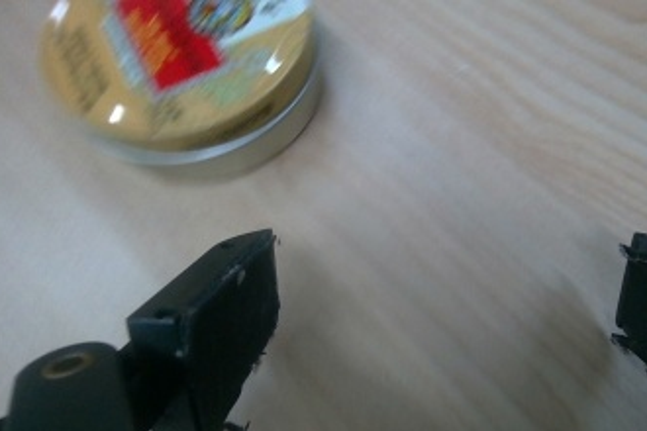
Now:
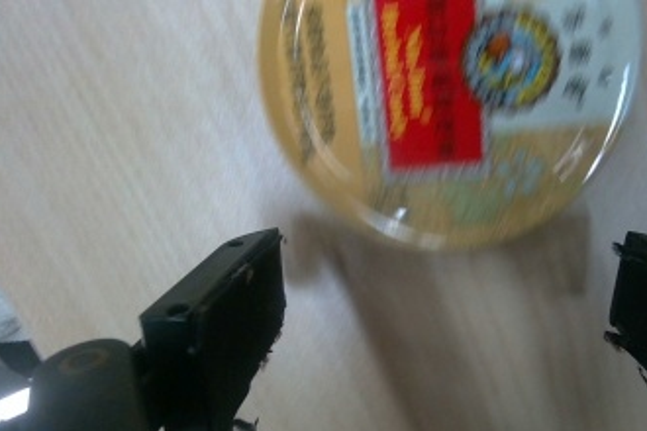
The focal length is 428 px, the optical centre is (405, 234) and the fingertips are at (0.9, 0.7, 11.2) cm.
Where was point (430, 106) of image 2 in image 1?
[174, 49]
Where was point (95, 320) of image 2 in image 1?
out of view
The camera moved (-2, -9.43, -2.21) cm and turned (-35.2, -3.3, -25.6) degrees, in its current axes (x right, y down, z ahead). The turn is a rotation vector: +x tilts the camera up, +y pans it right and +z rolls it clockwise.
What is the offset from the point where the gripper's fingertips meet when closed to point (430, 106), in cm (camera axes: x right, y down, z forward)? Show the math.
Same point in image 1: (174, 49)
Lens distortion: small
Without the rotation = (174, 49) rotated by (35.2, 3.3, 25.6) degrees = (294, -642)
Disparity in y = -642 - 106 = -748 px
Pixels from centre = -642 - 234 = -876 px
Depth = (focal length * move down - pixels from centre * move ahead) / disparity = (428 * (-9.43) - (-876) * (-2.21)) / (-748) = (-4036.04 - 1935.96) / (-748) = -5972 / (-748) = 8.0 cm
Right of the camera = (x - centre x) * depth / focal length = (430 - 405) * 8.0 / 428 = 0.5 cm
Down from the camera = (y - centre y) * depth / focal length = (106 - 234) * 8.0 / 428 = -2.4 cm
From the fingertips = (right, down, depth) - fingertips = (0.5, -2.4, 8.0) - (0.9, 0.7, 11.2) = (-0.4, -3.1, -3.2) cm
Would the fingertips close on that exact spot? no
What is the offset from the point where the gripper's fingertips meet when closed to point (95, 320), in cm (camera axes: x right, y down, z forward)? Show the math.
Same point in image 1: out of view, so can't triangulate
Depth by eye ~ 11.8 cm
Right of the camera ~ -8.7 cm
Down from the camera ~ 2.4 cm
From the fingertips = (right, down, depth) - fingertips = (-8.7, 2.4, 11.8) - (0.9, 0.7, 11.2) = (-9.6, 1.7, 0.6) cm
Would the fingertips close on that exact spot? no
